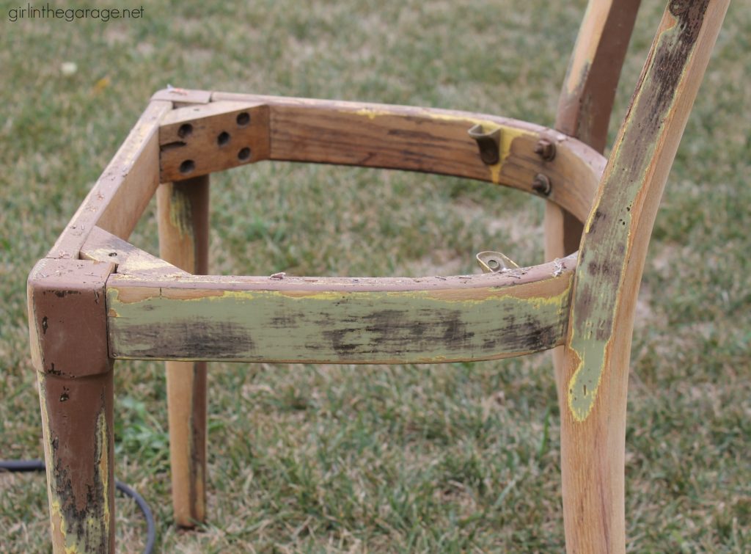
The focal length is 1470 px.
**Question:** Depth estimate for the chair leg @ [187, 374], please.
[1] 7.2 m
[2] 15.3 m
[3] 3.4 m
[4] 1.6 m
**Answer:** 4

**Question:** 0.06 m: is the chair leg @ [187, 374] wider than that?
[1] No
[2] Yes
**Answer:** 1

